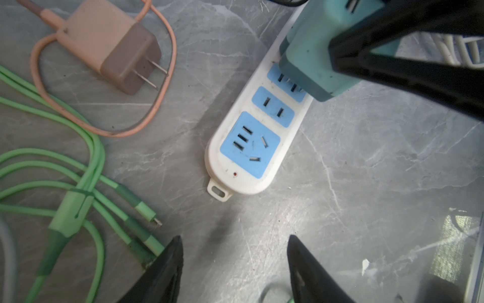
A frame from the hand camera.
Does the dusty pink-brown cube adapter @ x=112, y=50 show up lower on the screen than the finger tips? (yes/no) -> No.
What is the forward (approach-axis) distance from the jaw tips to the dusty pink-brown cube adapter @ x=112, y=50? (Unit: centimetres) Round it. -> 6 centimetres ahead.
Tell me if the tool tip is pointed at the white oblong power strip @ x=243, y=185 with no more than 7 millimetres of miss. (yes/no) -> no
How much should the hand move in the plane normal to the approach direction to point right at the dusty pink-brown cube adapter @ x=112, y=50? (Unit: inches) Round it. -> It's 3 inches left and 4 inches up in the gripper's frame.
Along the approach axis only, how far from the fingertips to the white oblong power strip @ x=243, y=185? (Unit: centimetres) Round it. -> I'd say 3 centimetres.
